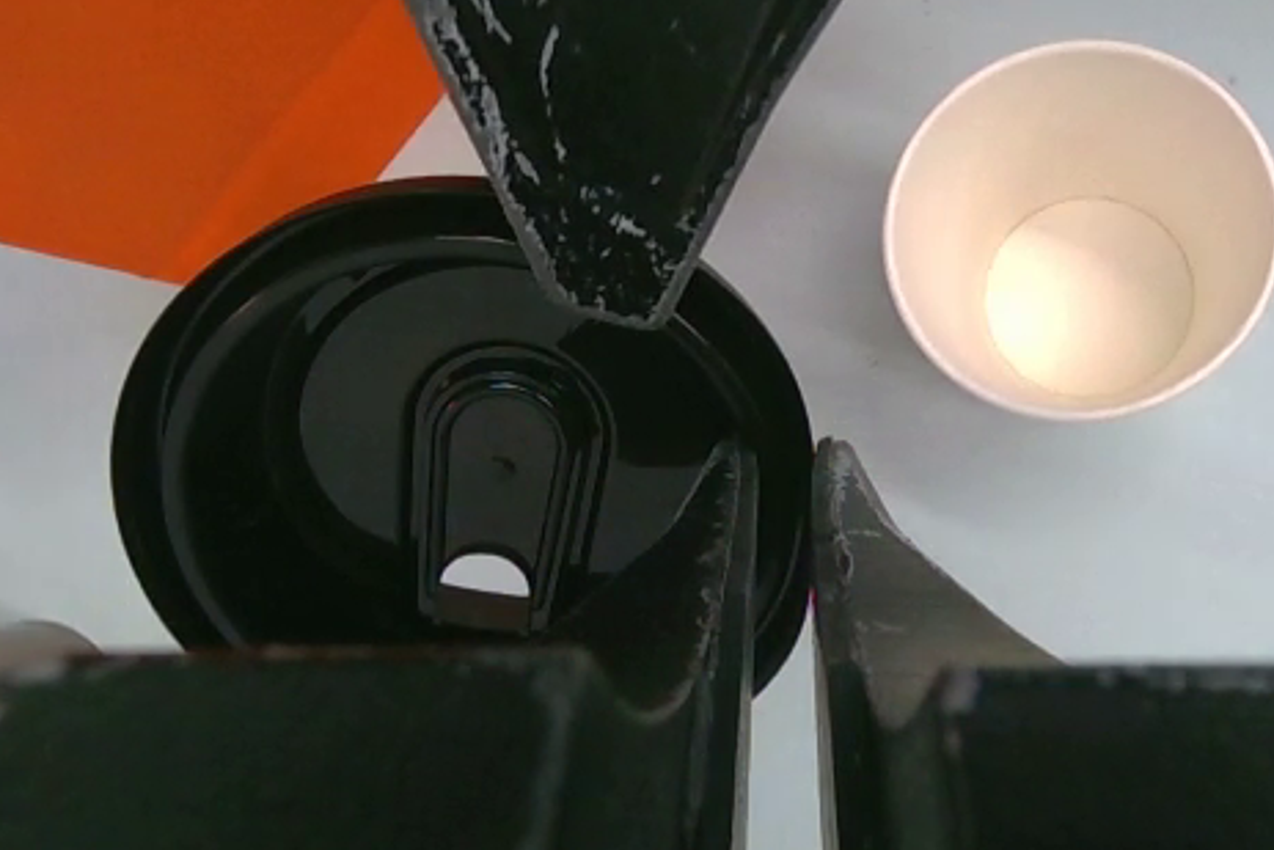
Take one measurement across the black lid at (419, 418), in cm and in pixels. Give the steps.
Physical span: about 8.5 cm
Endpoints: (122, 397), (811, 447)
Span in pixels = sqrt((811 - 122)^2 + (447 - 397)^2) = 691 px
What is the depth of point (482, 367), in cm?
15.0
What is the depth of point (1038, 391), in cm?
31.2
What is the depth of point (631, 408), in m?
0.152
